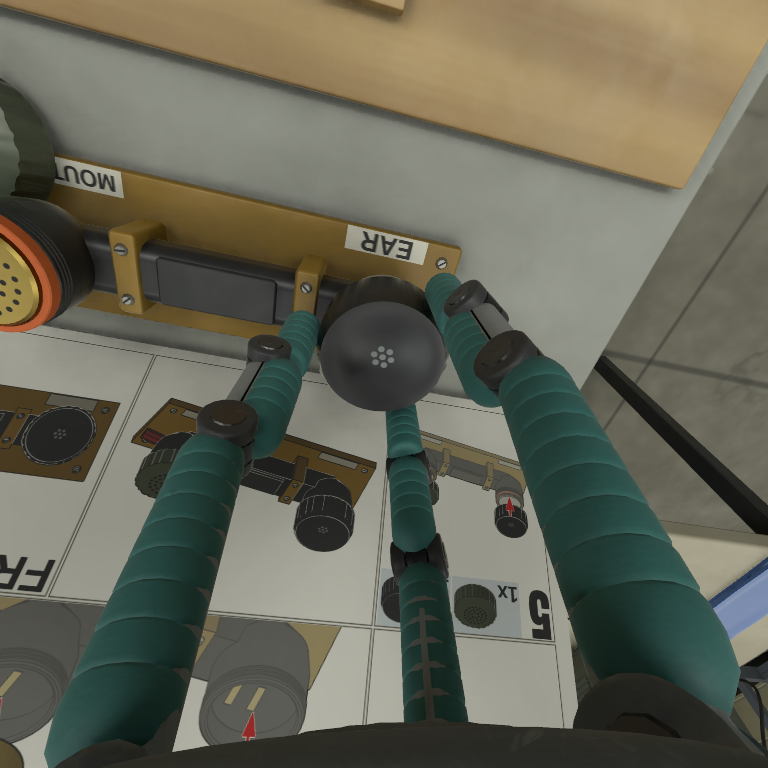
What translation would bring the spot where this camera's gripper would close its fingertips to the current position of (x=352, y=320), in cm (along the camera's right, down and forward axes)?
(-1.2, -1.4, -1.4)

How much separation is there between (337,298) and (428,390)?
2.28 inches

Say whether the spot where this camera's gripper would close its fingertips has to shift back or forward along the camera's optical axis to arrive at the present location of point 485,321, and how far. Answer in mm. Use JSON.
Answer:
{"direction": "back", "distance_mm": 58}

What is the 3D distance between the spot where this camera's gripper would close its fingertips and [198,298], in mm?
97

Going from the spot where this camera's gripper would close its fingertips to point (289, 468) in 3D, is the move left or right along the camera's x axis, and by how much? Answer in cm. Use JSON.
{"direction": "left", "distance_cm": 5.4}

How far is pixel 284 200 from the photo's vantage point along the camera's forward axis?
0.199m

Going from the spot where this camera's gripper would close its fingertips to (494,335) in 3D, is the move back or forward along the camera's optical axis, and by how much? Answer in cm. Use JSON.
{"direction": "back", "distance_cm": 6.6}

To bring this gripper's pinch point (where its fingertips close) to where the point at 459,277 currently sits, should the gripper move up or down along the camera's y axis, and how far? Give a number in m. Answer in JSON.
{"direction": "up", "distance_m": 0.051}

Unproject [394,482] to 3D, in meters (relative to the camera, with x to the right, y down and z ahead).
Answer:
(0.004, 0.038, 0.147)

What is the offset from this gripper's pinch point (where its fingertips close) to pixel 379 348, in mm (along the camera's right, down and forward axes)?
(-1, -4, -3)

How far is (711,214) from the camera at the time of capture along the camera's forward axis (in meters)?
1.011

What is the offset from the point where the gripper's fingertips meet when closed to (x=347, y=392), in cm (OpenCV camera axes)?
(-1.6, 1.6, 0.5)

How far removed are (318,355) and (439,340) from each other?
53 millimetres

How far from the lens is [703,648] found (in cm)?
3.9

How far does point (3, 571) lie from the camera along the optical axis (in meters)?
0.173

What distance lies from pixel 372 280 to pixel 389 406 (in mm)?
57

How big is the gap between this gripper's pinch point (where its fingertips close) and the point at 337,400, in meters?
0.085

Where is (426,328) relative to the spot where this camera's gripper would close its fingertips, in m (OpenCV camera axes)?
(0.018, -0.011, -0.011)

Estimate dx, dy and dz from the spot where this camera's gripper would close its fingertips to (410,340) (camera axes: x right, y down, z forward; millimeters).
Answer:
(12, -7, -6)

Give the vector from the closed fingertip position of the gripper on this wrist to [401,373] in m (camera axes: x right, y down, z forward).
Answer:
(0.008, 0.007, 0.004)
